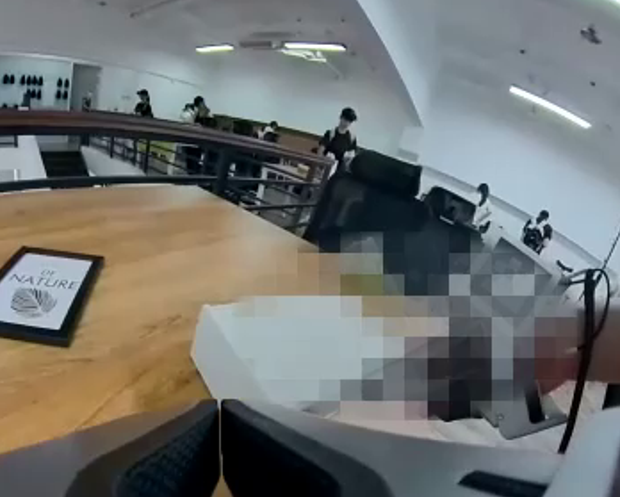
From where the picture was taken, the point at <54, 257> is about 308 mm away.
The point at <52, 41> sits 2716 mm from the camera.
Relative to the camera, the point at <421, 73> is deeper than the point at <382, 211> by 2091 mm.
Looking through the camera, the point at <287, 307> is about 343 mm away.
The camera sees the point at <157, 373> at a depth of 243 mm.
